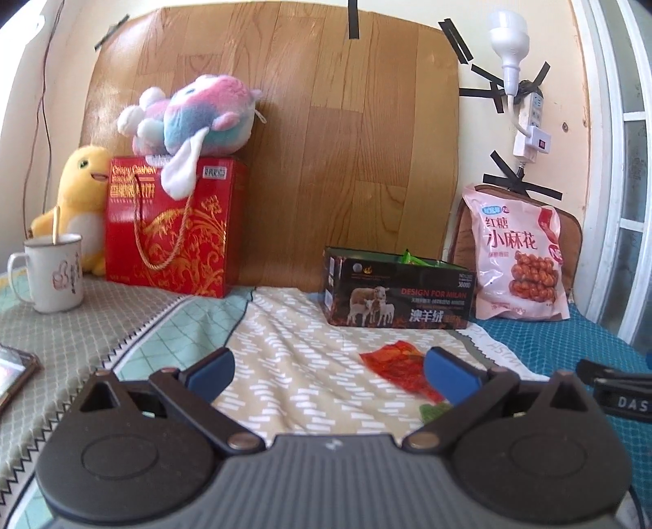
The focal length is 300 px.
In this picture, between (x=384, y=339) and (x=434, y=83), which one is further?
(x=434, y=83)

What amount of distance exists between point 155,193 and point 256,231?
0.594 feet

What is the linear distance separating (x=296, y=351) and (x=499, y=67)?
2.132ft

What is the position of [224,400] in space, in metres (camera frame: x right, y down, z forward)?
(-0.077, 0.086, 0.193)

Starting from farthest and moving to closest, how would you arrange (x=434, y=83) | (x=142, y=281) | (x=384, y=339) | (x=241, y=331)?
(x=434, y=83) → (x=142, y=281) → (x=384, y=339) → (x=241, y=331)

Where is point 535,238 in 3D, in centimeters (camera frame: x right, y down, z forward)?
(34.4, -7.0, 43.3)

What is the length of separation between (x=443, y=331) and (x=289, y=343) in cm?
20.9

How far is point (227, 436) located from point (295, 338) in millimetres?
236

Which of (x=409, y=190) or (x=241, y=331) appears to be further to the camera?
(x=409, y=190)

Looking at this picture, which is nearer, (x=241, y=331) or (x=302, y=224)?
(x=241, y=331)

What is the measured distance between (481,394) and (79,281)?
407 millimetres

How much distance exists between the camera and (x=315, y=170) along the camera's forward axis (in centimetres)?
46.4

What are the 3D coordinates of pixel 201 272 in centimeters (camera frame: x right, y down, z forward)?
(-18.1, -1.0, 39.1)

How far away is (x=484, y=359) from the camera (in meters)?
0.30

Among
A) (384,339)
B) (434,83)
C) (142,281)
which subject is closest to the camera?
(384,339)

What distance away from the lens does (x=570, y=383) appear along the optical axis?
0.07 metres

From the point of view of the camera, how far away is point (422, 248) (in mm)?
526

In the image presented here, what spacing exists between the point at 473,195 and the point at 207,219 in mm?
429

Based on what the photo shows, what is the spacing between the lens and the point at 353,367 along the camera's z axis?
10.38 inches

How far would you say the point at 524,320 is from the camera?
1.357 ft

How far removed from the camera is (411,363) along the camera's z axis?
262mm

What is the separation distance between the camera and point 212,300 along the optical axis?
0.38 meters

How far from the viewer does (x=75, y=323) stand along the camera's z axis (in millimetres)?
229
